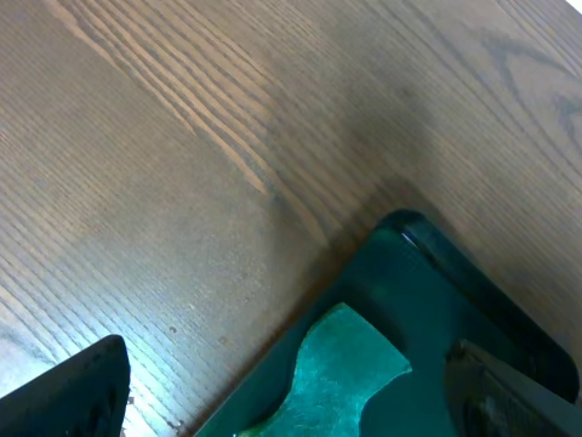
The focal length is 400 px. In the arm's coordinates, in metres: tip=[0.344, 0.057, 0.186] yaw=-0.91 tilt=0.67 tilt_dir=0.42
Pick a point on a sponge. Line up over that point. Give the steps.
Sponge: at (332, 376)
Going straight down, the gripper lands at: (234, 315)
Offset right in the image ≈ 0.065 m
Offset up in the image ≈ -0.039 m
Image right, in the arm's axes = (cos(yaw), sin(yaw)) = (cos(-0.91), sin(-0.91)) = (0.614, -0.790)
Image up, in the arm's axes = (-sin(yaw), cos(yaw)) = (0.790, 0.614)
Move = offset right × image right + offset up × image up = 0.065 × (0.614, -0.790) + (-0.039) × (0.790, 0.614) = (0.009, -0.075) m
Target = tip + move = (0.344, 0.057) + (0.009, -0.075) = (0.353, -0.018) m
Distance to move = √(0.009² + (-0.075)²) = 0.076 m
Lined up already (within 0.02 m)? 0.076 ≥ 0.02, so no
